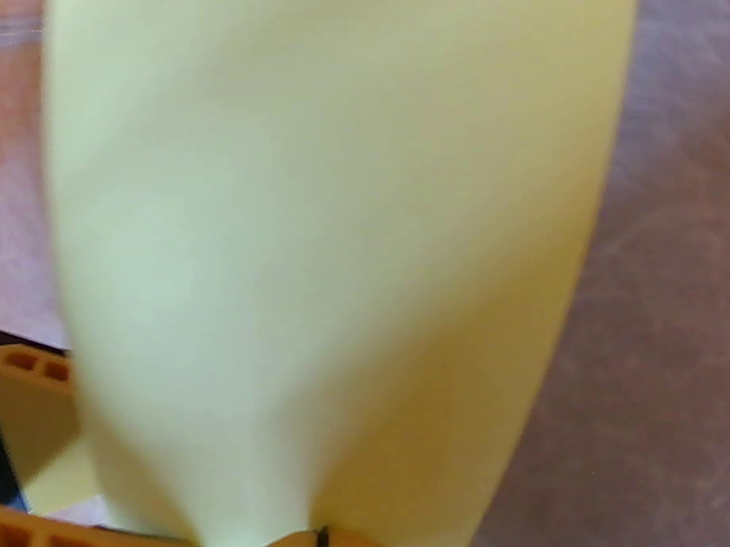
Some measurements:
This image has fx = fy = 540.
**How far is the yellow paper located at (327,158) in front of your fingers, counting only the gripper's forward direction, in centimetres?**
0.7

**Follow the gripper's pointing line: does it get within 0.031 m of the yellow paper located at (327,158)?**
no

